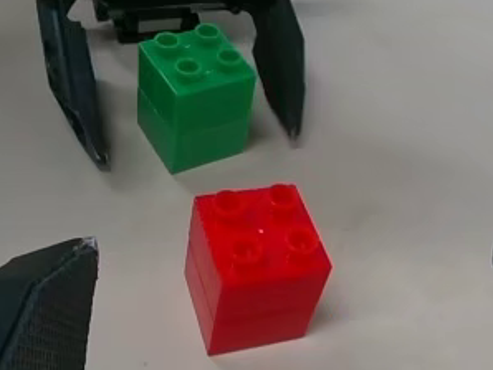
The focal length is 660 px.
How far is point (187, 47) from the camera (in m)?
0.223
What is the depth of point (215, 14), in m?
0.299
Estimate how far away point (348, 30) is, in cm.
30.5
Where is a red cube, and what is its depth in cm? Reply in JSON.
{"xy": [255, 266], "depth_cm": 16.5}
